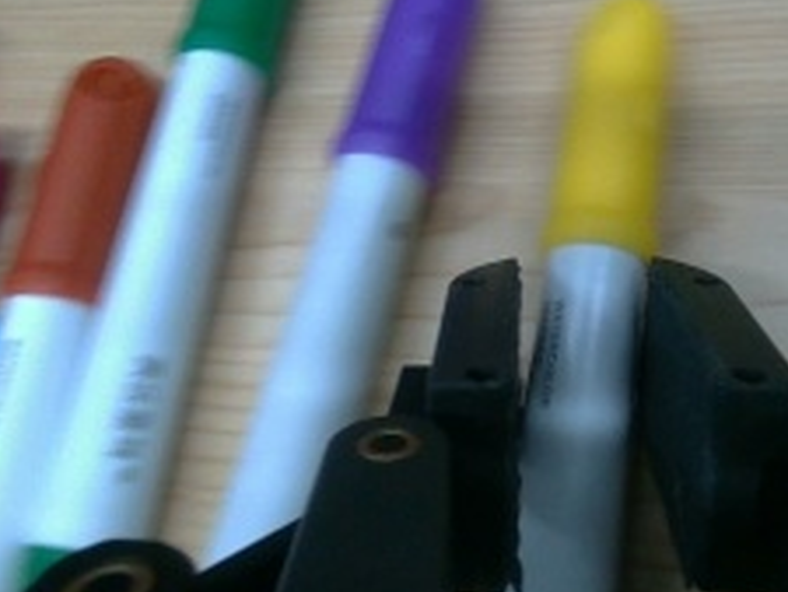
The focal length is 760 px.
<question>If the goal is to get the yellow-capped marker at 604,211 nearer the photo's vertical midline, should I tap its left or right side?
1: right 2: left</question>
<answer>1</answer>
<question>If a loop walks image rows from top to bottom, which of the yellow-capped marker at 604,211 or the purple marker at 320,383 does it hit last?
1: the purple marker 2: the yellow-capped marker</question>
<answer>1</answer>
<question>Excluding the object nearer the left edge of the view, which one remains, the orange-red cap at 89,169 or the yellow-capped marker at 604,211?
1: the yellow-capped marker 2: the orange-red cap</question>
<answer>1</answer>
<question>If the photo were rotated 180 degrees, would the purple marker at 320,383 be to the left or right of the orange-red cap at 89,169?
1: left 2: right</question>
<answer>1</answer>
